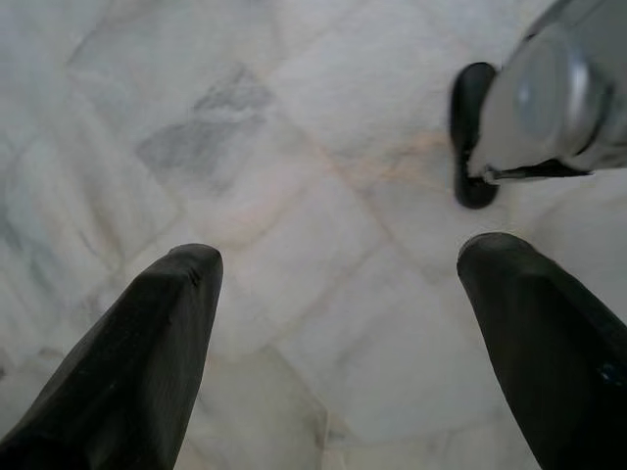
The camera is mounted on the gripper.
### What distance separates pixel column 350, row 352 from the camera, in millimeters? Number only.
652

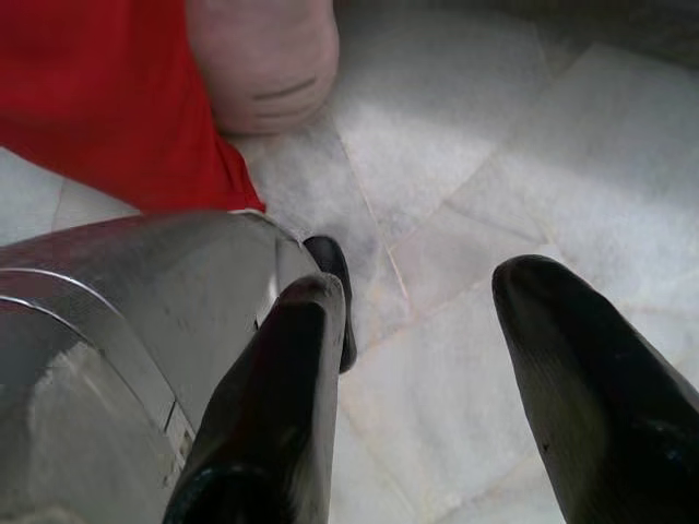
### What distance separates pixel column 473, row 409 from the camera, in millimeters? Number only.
607

